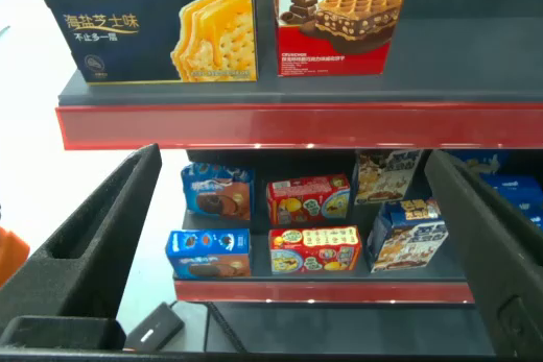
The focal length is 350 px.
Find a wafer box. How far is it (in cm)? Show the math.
Pixel: (156, 34)
Edges: (64, 34), (254, 34)
Size in pixels = 254 - 64 = 190 px
Real size ≈ 14.5 cm
Depth = focal length × real size / size in pixels = 350 × 14.5 / 190 = 26.7 cm
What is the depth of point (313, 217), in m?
0.629
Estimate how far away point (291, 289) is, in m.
0.574
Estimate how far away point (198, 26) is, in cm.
24.4
